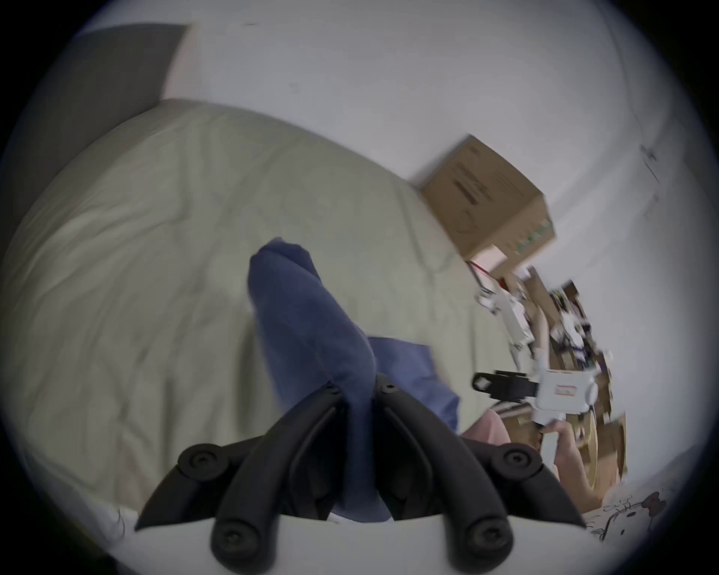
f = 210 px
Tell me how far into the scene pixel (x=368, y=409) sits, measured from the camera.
8.9 centimeters
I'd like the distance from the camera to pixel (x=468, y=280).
81.3 centimeters
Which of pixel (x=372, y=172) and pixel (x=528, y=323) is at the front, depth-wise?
pixel (x=372, y=172)
